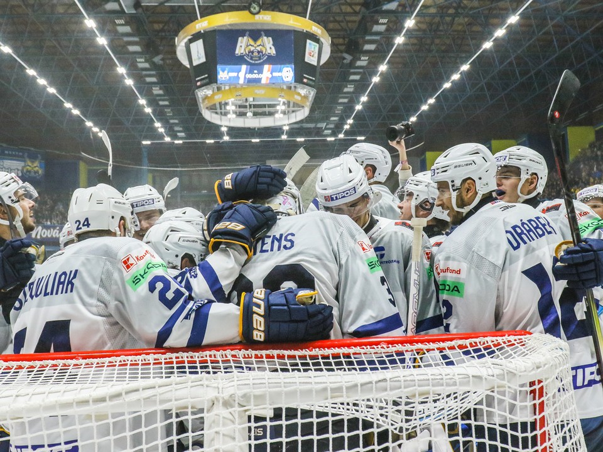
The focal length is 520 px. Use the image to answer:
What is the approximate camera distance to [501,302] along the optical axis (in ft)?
5.57

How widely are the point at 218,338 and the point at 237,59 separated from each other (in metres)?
6.61

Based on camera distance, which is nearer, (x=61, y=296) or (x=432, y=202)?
(x=61, y=296)

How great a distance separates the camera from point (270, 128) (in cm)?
1521

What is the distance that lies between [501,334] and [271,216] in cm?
69

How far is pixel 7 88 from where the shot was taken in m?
12.3

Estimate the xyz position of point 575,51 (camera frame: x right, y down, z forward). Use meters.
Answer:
(5.83, -3.72, 11.04)

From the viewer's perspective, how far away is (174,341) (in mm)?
1198

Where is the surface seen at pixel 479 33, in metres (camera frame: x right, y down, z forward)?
(3.66, -3.96, 10.67)

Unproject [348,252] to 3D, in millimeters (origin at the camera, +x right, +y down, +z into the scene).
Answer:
(138, 77, 1533)

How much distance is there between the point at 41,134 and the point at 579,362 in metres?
15.2

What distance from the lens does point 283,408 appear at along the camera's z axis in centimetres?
88

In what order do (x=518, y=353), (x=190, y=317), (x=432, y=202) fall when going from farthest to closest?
(x=432, y=202), (x=190, y=317), (x=518, y=353)

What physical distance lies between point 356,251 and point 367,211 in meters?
0.54

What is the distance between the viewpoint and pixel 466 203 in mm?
1923

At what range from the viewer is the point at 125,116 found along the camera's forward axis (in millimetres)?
14156

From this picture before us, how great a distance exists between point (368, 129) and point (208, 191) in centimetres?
843

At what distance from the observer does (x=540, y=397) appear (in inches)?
39.0

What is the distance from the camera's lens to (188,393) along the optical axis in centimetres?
84

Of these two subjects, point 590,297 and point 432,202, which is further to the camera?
point 432,202

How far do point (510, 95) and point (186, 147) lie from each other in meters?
8.57

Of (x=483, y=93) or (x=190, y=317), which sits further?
(x=483, y=93)

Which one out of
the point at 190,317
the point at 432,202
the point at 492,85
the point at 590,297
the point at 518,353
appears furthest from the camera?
the point at 492,85
